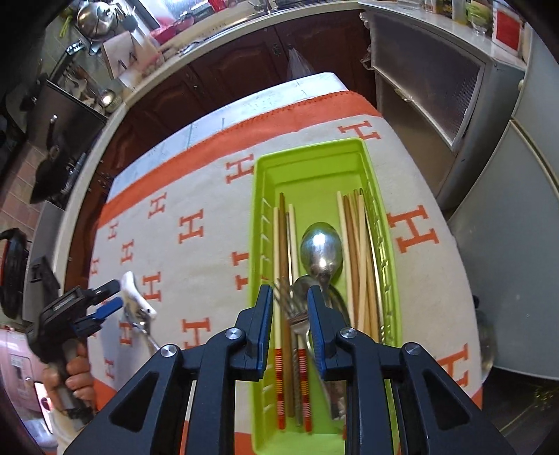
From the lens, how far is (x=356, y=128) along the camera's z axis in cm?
25.6

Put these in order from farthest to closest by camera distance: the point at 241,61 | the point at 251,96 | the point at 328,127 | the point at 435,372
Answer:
the point at 241,61, the point at 251,96, the point at 328,127, the point at 435,372

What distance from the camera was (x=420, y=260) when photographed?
0.18 meters

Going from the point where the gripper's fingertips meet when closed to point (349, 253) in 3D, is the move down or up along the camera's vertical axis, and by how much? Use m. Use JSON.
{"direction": "up", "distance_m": 0.024}

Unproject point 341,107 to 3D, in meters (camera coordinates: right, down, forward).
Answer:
(0.082, -0.205, 0.280)

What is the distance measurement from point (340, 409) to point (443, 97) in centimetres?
69.3

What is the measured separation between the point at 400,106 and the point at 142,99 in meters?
1.11

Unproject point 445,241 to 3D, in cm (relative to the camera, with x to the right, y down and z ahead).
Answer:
(16.0, 0.1, 17.7)

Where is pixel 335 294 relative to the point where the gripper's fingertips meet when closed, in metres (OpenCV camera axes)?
(0.039, 0.010, 0.051)

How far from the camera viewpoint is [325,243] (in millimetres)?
197

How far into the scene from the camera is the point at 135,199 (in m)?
0.37

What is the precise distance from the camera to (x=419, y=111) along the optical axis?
1.624ft

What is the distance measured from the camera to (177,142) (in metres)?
0.40

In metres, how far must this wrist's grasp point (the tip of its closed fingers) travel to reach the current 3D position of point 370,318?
0.09

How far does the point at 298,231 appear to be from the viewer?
0.23 meters

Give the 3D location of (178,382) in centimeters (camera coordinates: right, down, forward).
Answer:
(-4.0, 5.1, 5.7)

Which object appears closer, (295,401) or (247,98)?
(295,401)

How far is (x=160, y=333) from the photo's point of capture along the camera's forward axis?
0.770ft

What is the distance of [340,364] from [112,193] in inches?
26.28

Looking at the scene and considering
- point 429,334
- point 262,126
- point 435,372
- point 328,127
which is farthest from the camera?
point 262,126

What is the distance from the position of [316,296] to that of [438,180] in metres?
0.75

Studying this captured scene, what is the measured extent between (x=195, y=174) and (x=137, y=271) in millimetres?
190

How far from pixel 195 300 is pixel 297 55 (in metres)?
0.91

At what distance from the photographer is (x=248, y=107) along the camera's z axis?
1.184 ft

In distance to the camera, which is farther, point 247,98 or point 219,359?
point 247,98

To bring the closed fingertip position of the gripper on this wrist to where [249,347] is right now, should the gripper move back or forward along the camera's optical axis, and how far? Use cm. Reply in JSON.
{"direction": "back", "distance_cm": 5.4}

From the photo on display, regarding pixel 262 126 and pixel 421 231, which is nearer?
pixel 421 231
